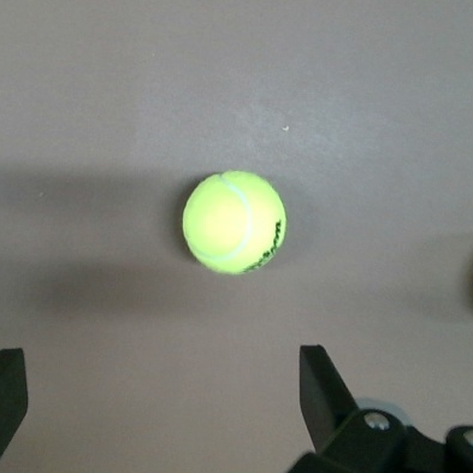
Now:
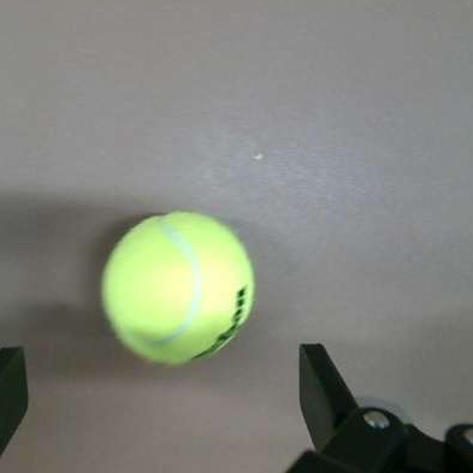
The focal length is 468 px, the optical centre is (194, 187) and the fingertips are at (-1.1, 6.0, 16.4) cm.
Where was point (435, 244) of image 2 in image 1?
[420, 189]
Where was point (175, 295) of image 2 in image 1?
[235, 226]
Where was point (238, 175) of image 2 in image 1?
[272, 142]
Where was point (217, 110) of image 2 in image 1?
[254, 94]
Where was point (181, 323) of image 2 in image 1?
[239, 243]
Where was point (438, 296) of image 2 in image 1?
[422, 227]
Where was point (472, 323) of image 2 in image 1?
[447, 246]
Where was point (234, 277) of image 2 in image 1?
[273, 214]
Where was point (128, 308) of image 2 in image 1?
[201, 235]
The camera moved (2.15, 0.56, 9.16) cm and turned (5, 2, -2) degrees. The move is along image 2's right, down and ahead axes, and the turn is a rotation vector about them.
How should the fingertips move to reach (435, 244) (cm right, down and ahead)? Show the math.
In image 1: (420, 189)
Lens distortion: small
Corrected for the turn = (420, 189) rotated by (-5, -2, 2) degrees = (400, 237)
Shift in x = 400 − 435 = -35 px
Pixels from centre = 400 − 194 = 206 px
Depth = (focal length × move right − pixels from centre × move ahead) / shift = (468 × 2.15 − 206 × 9.16) / (-35) = (1006.2 − 1886.96) / (-35) = -880.76 / (-35) = 25.2 cm
Right of the camera = (x − centre x) × depth / focal length = (435 − 194) × 25.2 / 468 = 13.0 cm
Down from the camera = (y − centre y) × depth / focal length = (244 − 187) × 25.2 / 468 = 3.1 cm
Offset = (right, down, depth) − fingertips = (13.0, 3.1, 25.2) − (-1.1, 6.0, 16.4) = (14.1, -2.9, 8.8) cm
Is that point where the fingertips would close? no
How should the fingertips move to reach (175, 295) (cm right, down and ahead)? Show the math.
In image 1: (235, 226)
Lens distortion: small
Corrected for the turn = (235, 226) rotated by (-5, -2, 2) degrees = (217, 269)
Shift in x = 217 − 175 = 42 px
Pixels from centre = 217 − 194 = 23 px
Depth = (focal length × move right − pixels from centre × move ahead) / shift = (468 × 2.15 − 23 × 9.16) / 42 = (1006.2 − 210.68) / 42 = 795.52 / 42 = 18.9 cm
Right of the camera = (x − centre x) × depth / focal length = (175 − 194) × 18.9 / 468 = -0.8 cm
Down from the camera = (y − centre y) × depth / focal length = (295 − 187) × 18.9 / 468 = 4.4 cm
Offset = (right, down, depth) − fingertips = (-0.8, 4.4, 18.9) − (-1.1, 6.0, 16.4) = (0.3, -1.6, 2.5) cm
Is that point where the fingertips would close? no
